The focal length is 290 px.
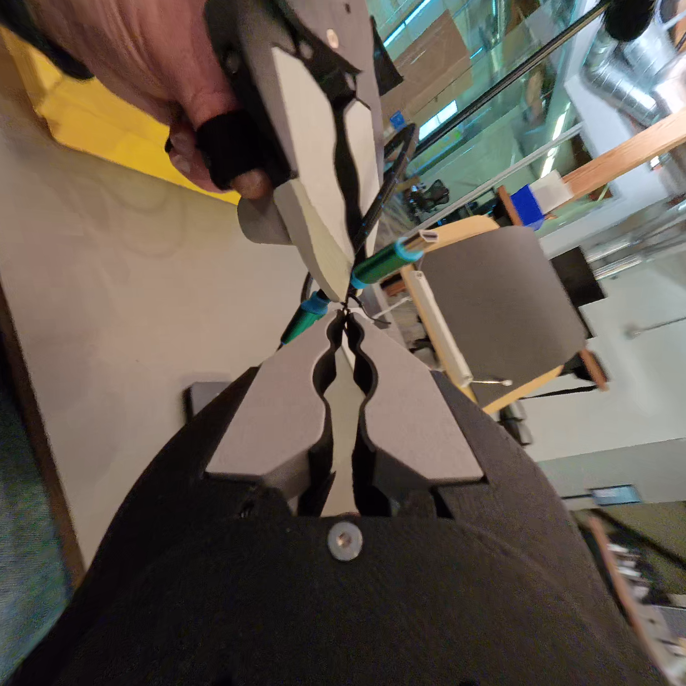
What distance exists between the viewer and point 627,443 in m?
3.740

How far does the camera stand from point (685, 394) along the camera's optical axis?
342.9cm

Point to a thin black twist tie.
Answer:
(347, 315)

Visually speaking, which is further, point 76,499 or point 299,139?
point 76,499

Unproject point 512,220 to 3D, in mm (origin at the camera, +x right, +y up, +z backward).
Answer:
(924, 668, -1572)

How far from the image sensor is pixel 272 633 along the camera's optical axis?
0.131ft

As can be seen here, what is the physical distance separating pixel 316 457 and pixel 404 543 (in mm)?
28

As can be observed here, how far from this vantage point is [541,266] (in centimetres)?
63.4

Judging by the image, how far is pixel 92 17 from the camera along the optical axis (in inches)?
4.54

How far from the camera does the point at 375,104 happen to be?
0.496 ft

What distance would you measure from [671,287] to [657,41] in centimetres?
247.4

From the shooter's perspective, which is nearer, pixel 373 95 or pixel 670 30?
pixel 373 95

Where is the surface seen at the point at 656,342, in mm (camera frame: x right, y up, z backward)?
(3823, 2, -3514)

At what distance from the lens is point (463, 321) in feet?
1.658

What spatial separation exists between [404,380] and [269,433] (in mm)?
44

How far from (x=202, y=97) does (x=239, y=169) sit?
2.7 centimetres

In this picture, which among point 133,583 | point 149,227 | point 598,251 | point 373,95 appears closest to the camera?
point 133,583

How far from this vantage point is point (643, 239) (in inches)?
126.34
